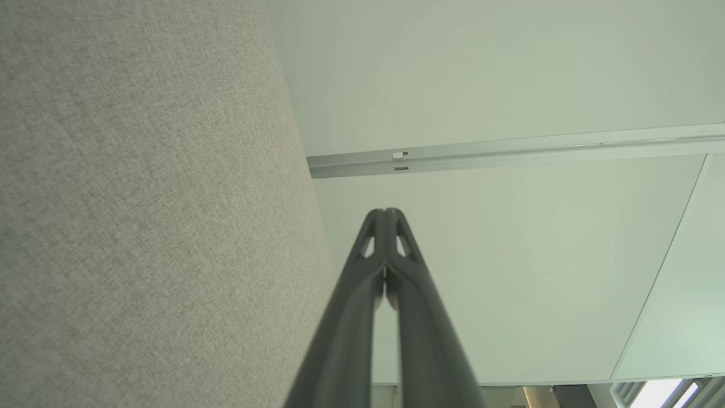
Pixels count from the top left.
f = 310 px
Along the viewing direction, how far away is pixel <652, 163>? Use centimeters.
63.3 cm
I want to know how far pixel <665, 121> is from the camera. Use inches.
22.7 in
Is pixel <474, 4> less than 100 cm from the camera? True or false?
True
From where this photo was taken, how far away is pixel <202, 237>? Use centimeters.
19.7 cm
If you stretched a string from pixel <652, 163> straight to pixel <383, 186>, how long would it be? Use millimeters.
618 mm
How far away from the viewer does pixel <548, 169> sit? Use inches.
26.6 in
